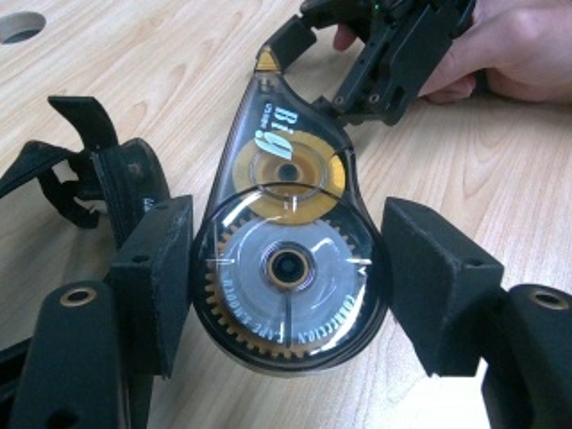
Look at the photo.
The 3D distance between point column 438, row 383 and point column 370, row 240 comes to 5 inches.
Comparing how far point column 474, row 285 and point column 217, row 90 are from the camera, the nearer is point column 474, row 285.
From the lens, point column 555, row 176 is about 10 inches away.
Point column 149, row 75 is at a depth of 11 inches.
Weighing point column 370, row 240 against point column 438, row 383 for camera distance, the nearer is point column 370, row 240.
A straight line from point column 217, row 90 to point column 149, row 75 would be 2 inches long.
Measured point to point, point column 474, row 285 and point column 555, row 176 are 9 inches apart.
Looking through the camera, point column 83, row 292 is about 3 inches away.
